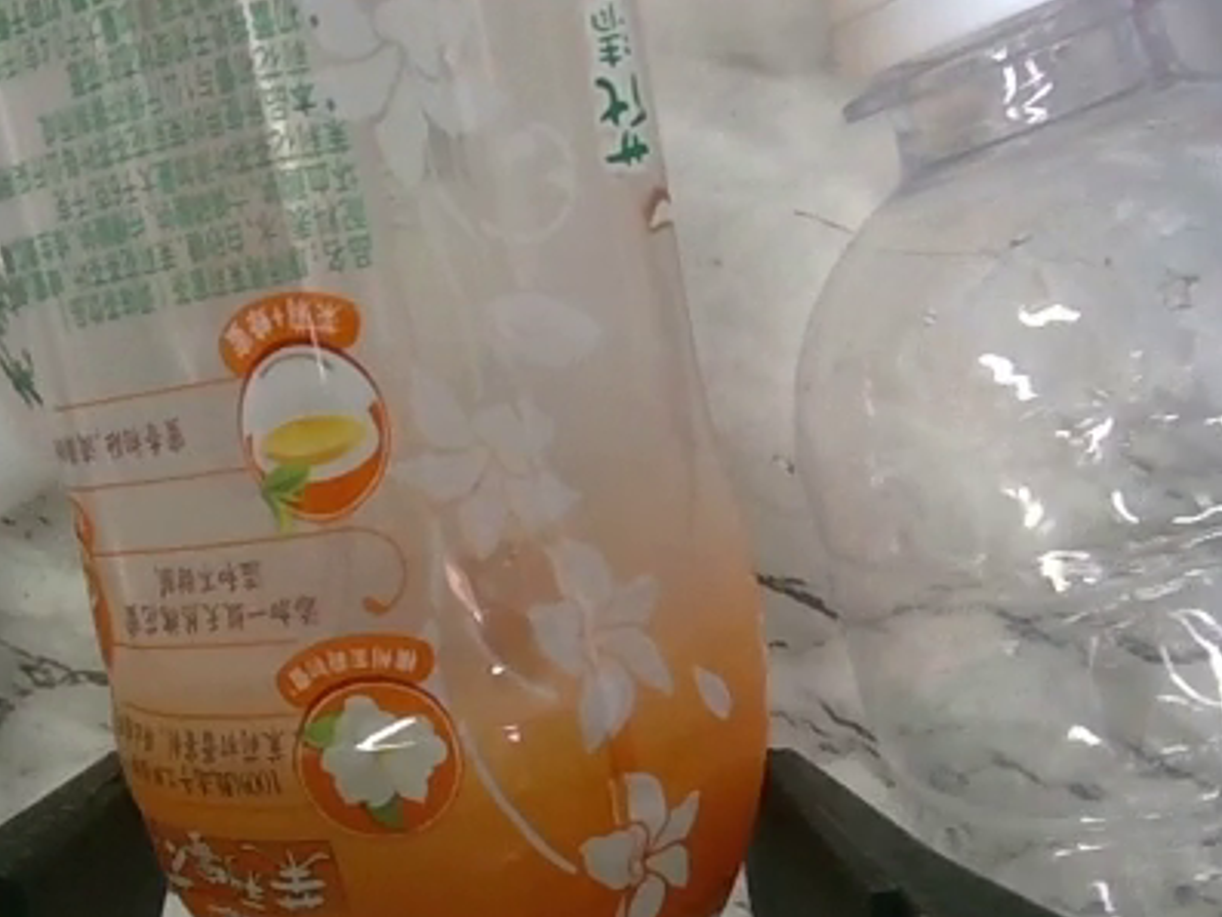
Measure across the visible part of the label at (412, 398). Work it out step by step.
Actual size: about 5.3 cm
Endpoints: (68, 467), (687, 344)
Size in pixels = sqrt((687 - 68)^2 + (467 - 344)^2) = 631 px
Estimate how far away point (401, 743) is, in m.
0.107
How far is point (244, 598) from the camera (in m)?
0.107
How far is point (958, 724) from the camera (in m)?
0.174
